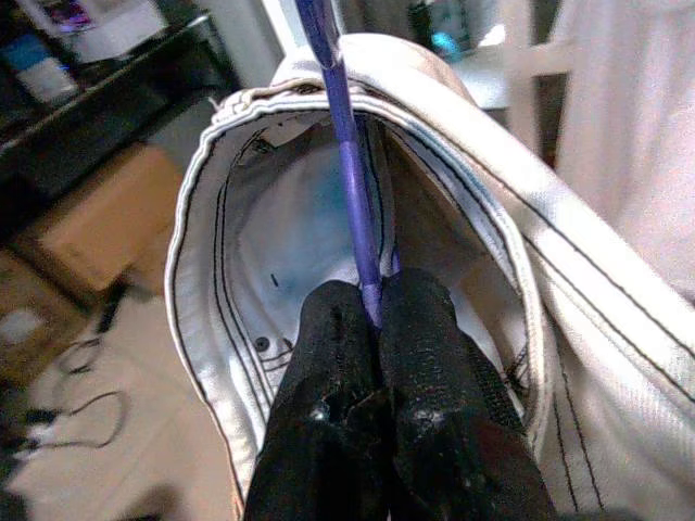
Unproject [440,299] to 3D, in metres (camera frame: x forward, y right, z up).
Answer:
(0.078, 0.016, -0.008)

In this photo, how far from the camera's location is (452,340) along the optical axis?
6.7cm

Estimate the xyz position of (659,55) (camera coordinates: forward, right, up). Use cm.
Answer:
(41.5, 29.4, 18.9)

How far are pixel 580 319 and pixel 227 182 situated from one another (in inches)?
3.70

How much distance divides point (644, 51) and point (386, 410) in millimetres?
519

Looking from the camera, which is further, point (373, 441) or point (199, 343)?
point (199, 343)

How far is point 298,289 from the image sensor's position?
0.15 meters

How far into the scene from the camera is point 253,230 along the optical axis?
0.460 ft

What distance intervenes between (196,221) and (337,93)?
6.1 centimetres

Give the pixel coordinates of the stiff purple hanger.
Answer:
(350, 152)

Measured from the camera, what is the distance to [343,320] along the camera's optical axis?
7.6 cm

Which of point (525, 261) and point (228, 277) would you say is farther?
point (228, 277)

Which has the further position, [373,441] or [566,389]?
[566,389]

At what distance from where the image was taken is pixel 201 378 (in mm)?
139

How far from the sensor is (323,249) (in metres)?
0.15

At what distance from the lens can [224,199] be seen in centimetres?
12.7

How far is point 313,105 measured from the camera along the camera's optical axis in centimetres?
9.7

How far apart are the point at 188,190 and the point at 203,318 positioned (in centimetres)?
4.2
